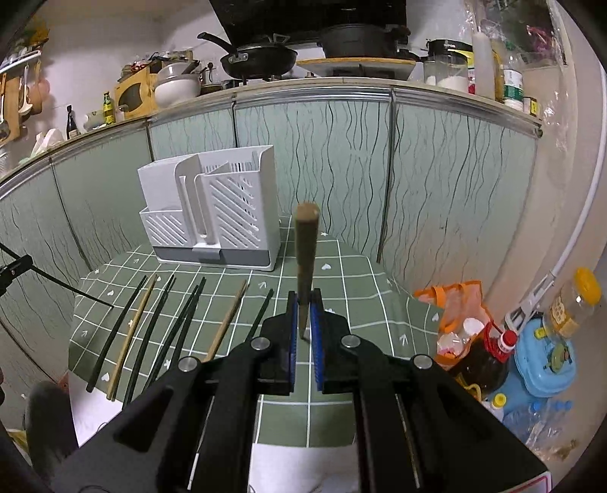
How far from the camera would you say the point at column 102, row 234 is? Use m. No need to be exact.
Maybe 0.63m.

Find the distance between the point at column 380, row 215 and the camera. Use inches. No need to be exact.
It's 25in away.

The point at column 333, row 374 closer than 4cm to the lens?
nope

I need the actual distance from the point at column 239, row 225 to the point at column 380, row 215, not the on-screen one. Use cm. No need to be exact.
I get 43cm.

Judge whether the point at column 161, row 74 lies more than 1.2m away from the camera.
nope

